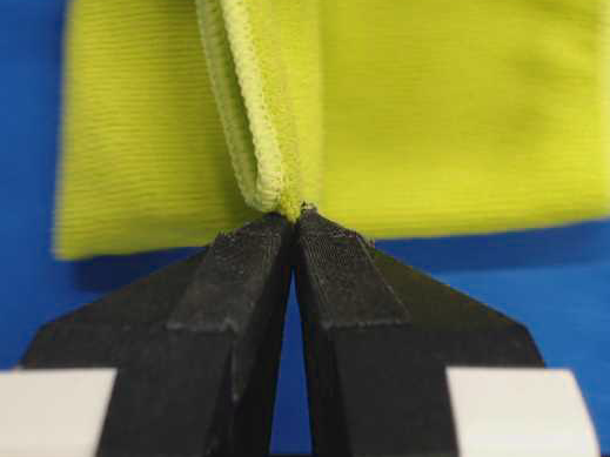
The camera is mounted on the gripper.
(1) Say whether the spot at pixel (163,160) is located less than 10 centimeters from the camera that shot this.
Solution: Nope
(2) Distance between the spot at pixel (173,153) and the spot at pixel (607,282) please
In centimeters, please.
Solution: 12.5
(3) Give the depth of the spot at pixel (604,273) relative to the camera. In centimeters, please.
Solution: 21.2
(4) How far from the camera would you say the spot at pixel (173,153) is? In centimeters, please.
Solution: 18.5
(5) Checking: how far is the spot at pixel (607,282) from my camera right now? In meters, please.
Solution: 0.211
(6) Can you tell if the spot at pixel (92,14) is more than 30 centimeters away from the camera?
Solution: Nope
